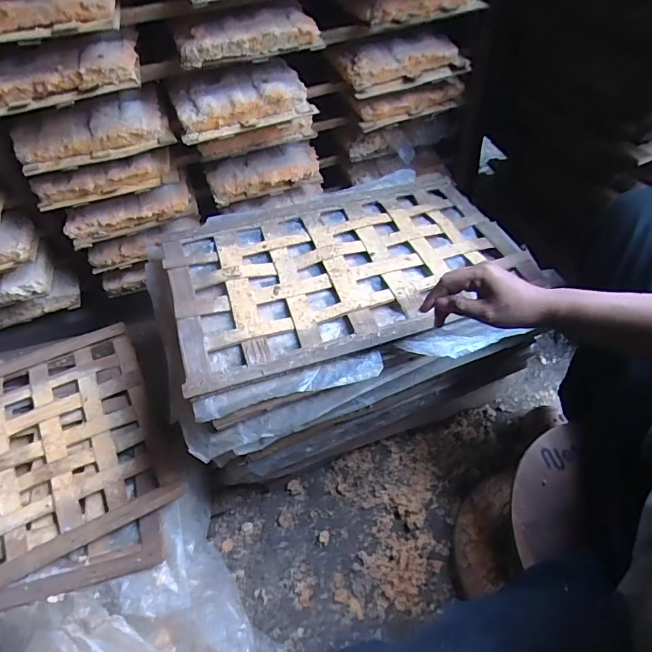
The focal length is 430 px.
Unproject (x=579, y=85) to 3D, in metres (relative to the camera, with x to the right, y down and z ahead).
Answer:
(0.490, -0.465, 0.833)

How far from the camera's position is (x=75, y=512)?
633 mm

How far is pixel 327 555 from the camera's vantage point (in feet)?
2.38

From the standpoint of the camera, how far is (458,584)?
70.8 cm

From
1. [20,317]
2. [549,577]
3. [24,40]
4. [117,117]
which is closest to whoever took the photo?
[549,577]

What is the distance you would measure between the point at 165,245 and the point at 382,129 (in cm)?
47.3

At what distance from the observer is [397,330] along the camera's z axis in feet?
1.95

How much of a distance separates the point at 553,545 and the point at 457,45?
2.540 ft

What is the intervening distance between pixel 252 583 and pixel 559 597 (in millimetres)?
481

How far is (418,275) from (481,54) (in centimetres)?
41.5

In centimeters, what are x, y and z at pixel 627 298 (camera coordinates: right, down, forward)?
(31.2, -2.8, 44.6)

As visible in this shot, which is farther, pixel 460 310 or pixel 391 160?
pixel 391 160

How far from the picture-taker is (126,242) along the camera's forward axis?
0.84m

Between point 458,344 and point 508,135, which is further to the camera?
point 508,135

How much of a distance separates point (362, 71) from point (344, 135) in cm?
11.8

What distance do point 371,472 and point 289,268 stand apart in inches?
16.02

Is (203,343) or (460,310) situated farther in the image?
(203,343)

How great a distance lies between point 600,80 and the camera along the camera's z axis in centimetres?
83.8

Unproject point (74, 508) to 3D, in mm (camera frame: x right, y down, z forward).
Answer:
(-370, 268, 635)

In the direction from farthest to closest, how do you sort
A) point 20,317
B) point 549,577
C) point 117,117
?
point 20,317 > point 117,117 > point 549,577

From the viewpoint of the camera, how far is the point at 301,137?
32.46 inches

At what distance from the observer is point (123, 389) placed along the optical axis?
0.72 metres

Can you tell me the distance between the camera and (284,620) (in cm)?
67.4
